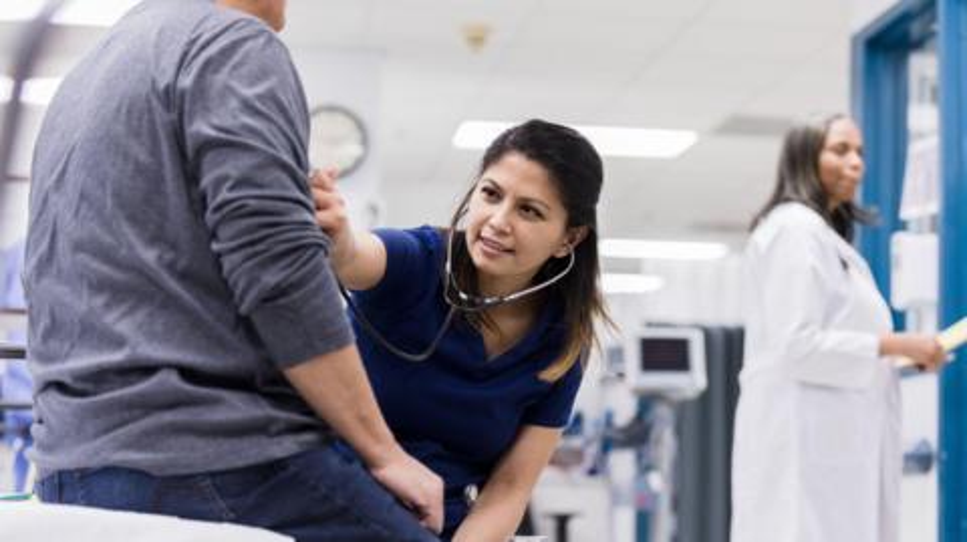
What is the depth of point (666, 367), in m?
4.176
